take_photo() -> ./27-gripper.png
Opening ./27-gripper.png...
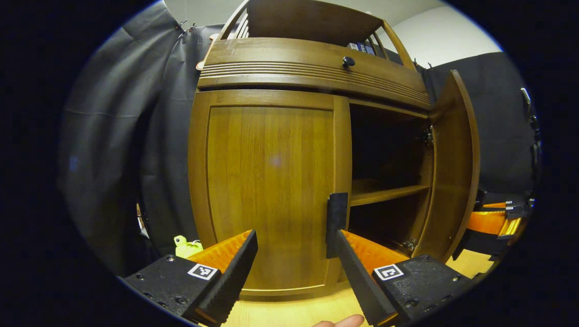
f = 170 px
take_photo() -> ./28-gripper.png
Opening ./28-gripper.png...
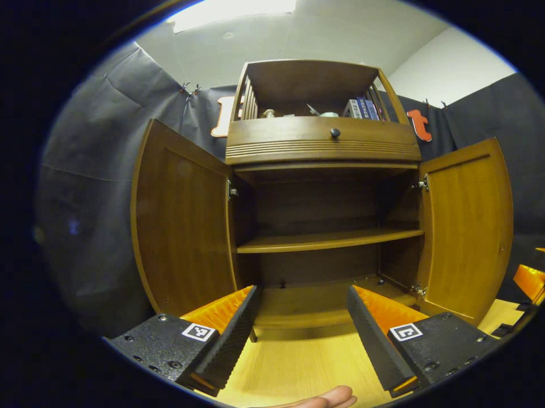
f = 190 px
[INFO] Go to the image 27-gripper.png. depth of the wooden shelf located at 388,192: 32.3 centimetres
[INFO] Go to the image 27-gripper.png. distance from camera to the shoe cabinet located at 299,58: 25.6 centimetres
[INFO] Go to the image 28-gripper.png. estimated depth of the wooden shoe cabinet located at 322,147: 42.5 centimetres
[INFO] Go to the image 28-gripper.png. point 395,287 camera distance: 53.4 centimetres
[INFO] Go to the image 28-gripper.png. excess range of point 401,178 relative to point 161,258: 32.0 centimetres
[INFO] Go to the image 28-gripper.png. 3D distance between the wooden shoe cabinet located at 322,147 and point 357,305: 41.3 centimetres
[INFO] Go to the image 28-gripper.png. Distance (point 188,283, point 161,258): 7.6 centimetres
